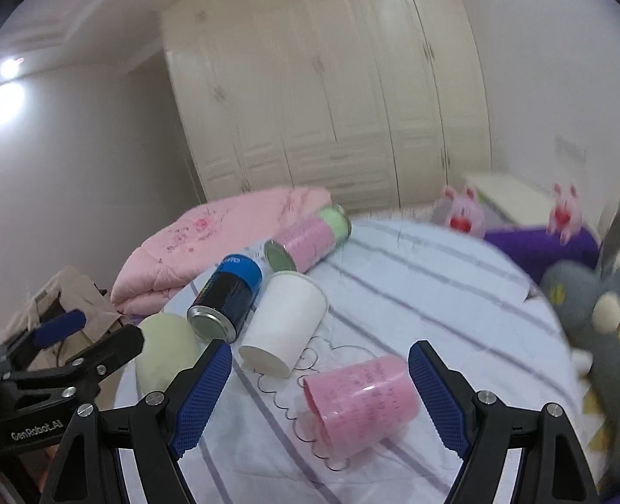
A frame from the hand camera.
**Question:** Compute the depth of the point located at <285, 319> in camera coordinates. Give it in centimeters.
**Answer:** 23.8 centimeters

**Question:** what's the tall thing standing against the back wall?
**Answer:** a white wardrobe

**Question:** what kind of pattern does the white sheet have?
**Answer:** dark stripes

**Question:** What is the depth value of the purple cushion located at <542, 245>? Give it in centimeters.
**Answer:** 51.8 centimeters

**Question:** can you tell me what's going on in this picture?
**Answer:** a robot gripper is held over a bed with a striped white sheet, where a few cups and cans are lying around in a bedroom.

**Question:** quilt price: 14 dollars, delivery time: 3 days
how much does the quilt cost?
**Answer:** the quilt costs 14 dollars.

